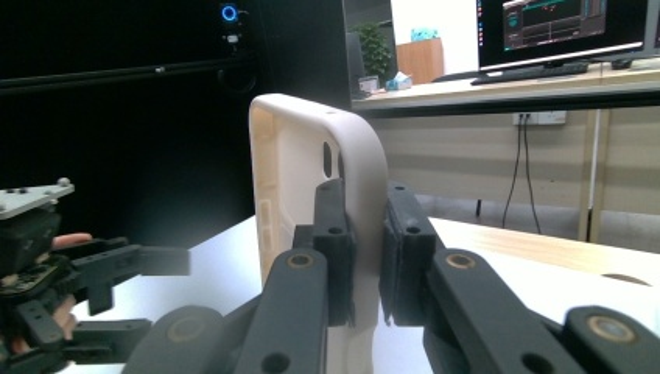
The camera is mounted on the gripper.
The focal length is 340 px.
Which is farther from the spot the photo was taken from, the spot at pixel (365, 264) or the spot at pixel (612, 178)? spot at pixel (612, 178)
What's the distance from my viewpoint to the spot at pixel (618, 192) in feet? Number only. 4.0
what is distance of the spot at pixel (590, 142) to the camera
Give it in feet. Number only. 4.0
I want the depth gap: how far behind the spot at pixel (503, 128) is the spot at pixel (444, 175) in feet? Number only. 0.8
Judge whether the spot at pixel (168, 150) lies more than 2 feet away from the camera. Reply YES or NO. YES
